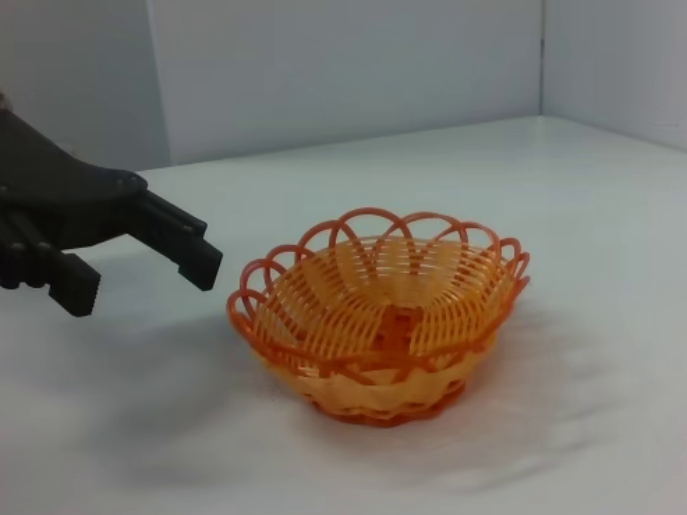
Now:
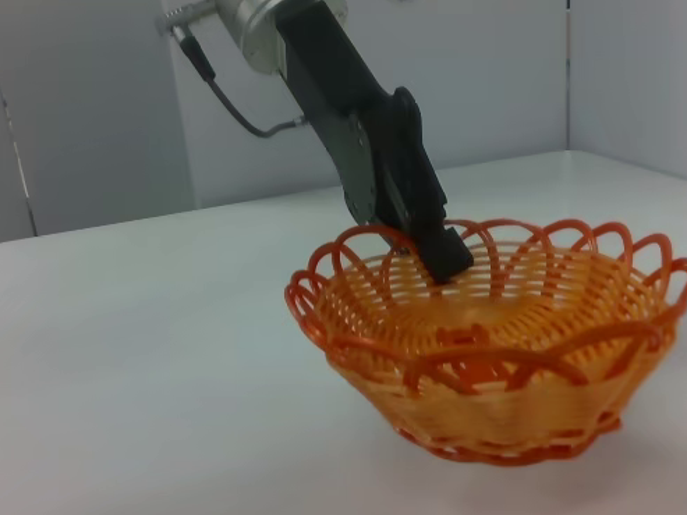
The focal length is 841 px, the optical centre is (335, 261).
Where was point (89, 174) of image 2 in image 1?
[59, 132]
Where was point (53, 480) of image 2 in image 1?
[36, 413]
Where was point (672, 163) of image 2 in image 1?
[639, 128]
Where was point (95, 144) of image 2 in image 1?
[65, 101]
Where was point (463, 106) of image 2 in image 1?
[437, 69]
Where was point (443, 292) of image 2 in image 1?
moved
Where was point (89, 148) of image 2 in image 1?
[60, 105]
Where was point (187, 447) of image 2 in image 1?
[168, 383]
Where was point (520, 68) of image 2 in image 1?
[493, 33]
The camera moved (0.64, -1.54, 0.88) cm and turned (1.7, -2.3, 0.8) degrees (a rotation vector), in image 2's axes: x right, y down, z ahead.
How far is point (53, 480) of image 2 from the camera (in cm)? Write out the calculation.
Match in image 1: (36, 413)
Lens distortion: small
Corrected for the turn = (36, 413) rotated by (-1.7, 2.3, -0.8) degrees = (74, 441)
Disparity in y = 441 − 480 = -39 px
Pixels from centre = 441 − 261 = 180 px
Depth = (focal length × move down − pixels from centre × move ahead) ÷ disparity = (841 × (-1.54) − 180 × 0.88) ÷ (-39) = (-1295.14 − 158.4) ÷ (-39) = -1453.54 ÷ (-39) = 37.3 cm
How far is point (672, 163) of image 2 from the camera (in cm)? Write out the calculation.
Match in image 1: (639, 128)
Lens distortion: small
Corrected for the turn = (639, 128) rotated by (-1.7, 2.3, -0.8) degrees = (675, 147)
Disparity in y = 147 − 163 = -16 px
Pixels from centre = 147 − 261 = -114 px
Depth = (focal length × move down − pixels from centre × move ahead) ÷ disparity = (841 × (-1.54) − (-114) × 0.88) ÷ (-16) = (-1295.14 − (-100.32)) ÷ (-16) = -1194.82 ÷ (-16) = 74.7 cm
